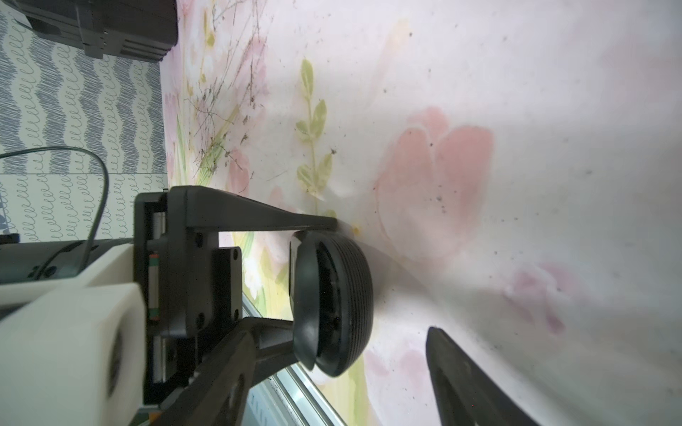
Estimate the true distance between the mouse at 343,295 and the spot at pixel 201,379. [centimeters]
5.4 centimeters or so.

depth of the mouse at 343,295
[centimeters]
Depth: 10.1 centimeters.

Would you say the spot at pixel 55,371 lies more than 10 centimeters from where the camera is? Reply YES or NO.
NO

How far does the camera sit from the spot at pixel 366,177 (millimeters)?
About 137 millimeters.

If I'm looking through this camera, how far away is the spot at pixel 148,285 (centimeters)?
Depth: 11.9 centimeters.

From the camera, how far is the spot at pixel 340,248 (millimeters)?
Maybe 111 millimeters.

